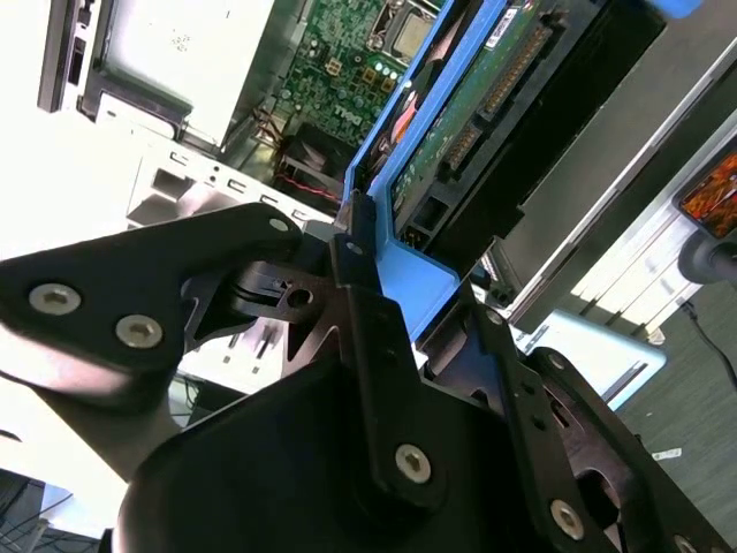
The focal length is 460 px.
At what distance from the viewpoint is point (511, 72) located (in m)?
0.113

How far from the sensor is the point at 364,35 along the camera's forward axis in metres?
0.379

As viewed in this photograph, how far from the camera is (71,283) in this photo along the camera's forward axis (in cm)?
6.9

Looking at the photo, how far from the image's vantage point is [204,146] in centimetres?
28.6

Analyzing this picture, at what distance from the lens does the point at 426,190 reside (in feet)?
0.420

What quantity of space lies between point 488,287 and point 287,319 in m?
0.257

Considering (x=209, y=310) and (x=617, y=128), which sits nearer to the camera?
(x=209, y=310)

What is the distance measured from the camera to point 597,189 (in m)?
0.306

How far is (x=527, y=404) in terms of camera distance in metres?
0.090

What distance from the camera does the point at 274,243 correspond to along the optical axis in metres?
0.102

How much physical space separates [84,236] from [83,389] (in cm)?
51.6

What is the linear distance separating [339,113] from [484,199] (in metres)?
0.317

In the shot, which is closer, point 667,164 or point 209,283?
point 209,283

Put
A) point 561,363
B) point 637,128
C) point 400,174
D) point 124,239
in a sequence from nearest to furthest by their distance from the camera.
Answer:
point 124,239 < point 561,363 < point 400,174 < point 637,128

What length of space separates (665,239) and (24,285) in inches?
22.54

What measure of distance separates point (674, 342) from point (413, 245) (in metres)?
1.886

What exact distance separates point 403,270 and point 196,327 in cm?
5.6

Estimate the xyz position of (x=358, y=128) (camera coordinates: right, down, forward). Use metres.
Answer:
(-0.008, -0.134, 0.420)

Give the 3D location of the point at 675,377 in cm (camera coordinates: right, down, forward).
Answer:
(118.8, 40.0, 173.9)

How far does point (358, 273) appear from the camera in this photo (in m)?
0.106

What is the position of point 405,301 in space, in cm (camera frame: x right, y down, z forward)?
(1.1, 0.8, 12.9)

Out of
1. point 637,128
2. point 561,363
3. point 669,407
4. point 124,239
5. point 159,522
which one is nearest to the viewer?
point 159,522

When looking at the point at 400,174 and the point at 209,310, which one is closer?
the point at 209,310
